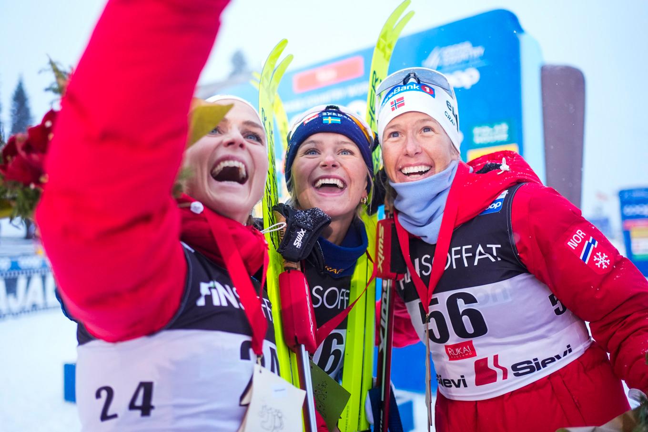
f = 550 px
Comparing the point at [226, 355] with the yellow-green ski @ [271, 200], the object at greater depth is the yellow-green ski @ [271, 200].
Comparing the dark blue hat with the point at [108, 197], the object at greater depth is the dark blue hat.
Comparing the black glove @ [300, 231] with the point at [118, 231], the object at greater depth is the black glove @ [300, 231].
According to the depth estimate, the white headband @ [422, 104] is one hundred twenty-six centimetres from the camera.
